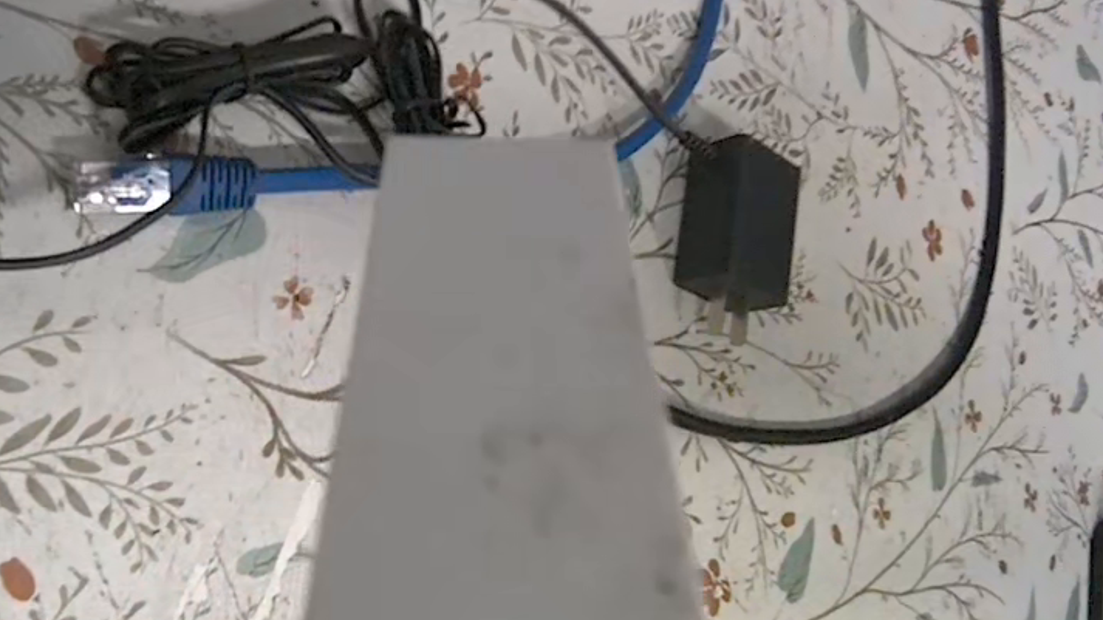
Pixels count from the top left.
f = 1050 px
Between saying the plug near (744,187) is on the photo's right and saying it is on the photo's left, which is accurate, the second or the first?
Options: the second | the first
the first
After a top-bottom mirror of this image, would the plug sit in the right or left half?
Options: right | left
right
